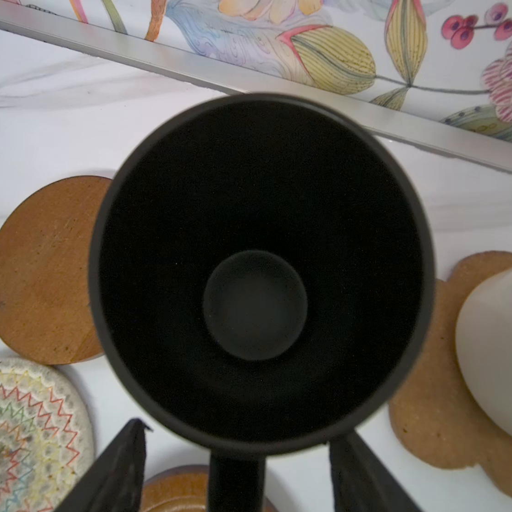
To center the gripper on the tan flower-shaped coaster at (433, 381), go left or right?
right
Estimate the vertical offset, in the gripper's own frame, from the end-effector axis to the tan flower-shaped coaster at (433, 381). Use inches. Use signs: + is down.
1.4
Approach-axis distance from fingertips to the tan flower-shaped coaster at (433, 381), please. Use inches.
2.3
